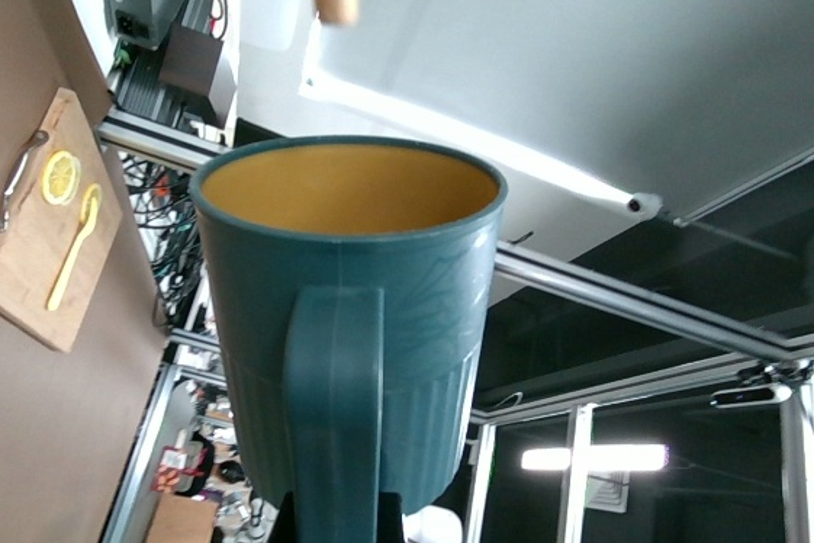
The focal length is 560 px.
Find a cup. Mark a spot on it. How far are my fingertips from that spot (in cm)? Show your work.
Where the fingertips would meet: at (342, 524), depth ≈ 16.4 cm
Cup: at (348, 246), depth ≈ 10.4 cm
Ahead = object depth - fingertip depth = 10.4 - 16.4 = -6.0 cm
Right of the fingertips ≈ 0.5 cm
Down from the fingertips ≈ -7.4 cm
Distance = √(ahead² + right² + down²) = √((-6.0)² + 0.5² + (-7.4)²) = 9.5 cm
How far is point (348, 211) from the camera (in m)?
0.173
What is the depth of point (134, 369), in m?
1.446
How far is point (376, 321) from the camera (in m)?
0.105
